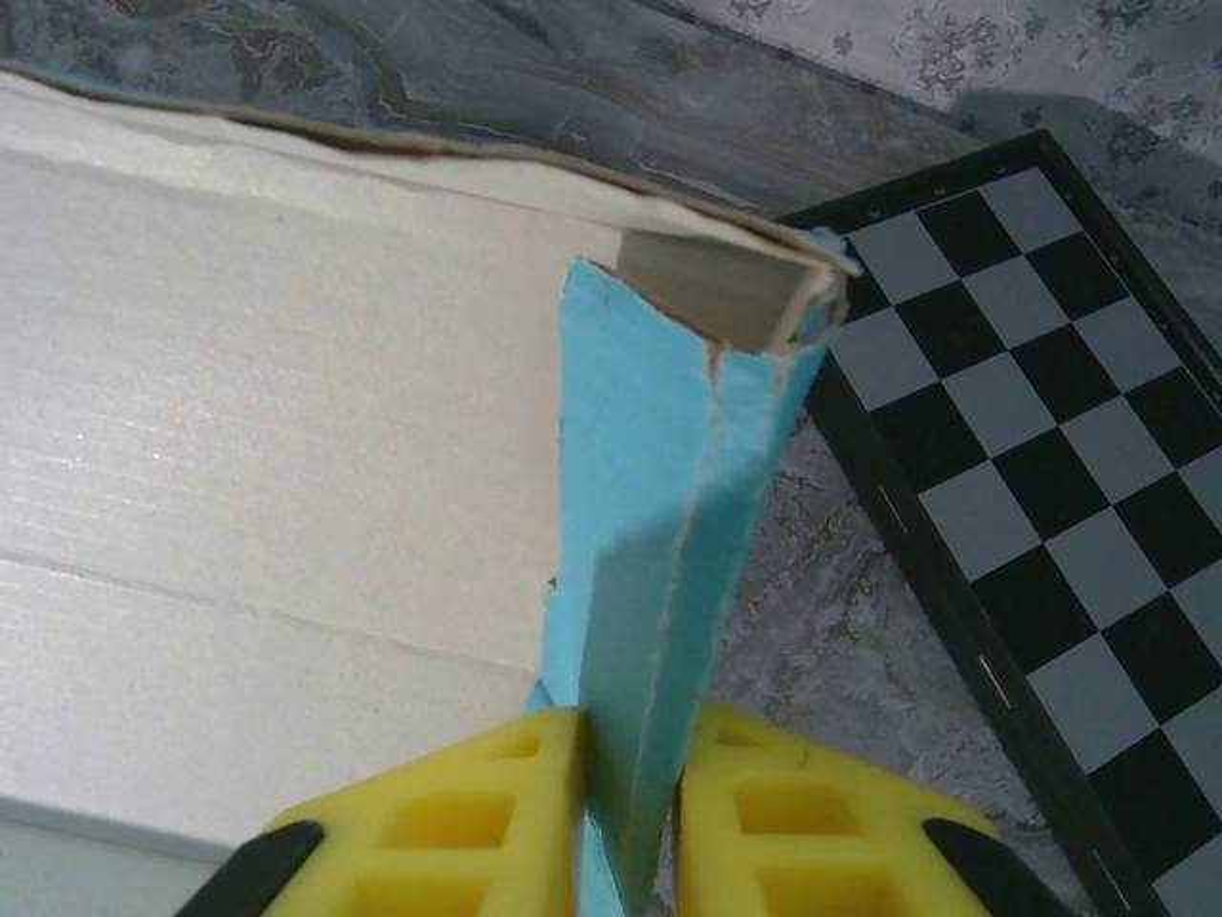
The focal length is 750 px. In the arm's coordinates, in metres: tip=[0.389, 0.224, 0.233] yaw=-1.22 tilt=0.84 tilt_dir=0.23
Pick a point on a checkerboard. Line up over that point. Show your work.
Checkerboard: at (1016, 400)
Spot straight below the gripper: (622, 741)
Offset right in the picture ≈ 0.201 m
Offset up in the picture ≈ 0.143 m
Picture right, in the arm's axes = (cos(yaw), sin(yaw)) = (cos(-1.22), sin(-1.22)) = (0.344, -0.939)
Picture up, in the arm's axes = (-sin(yaw), cos(yaw)) = (0.939, 0.344)
Move = offset right × picture right + offset up × picture up = 0.201 × (0.344, -0.939) + 0.143 × (0.939, 0.344) = (0.203, -0.140) m
Goal = tip + move = (0.389, 0.224) + (0.203, -0.140) = (0.592, 0.084) m
Length of the move = √(0.203² + (-0.140)²) = 0.247 m
Lined up before the move (within 0.02 m)? 0.247 ≥ 0.02, so no
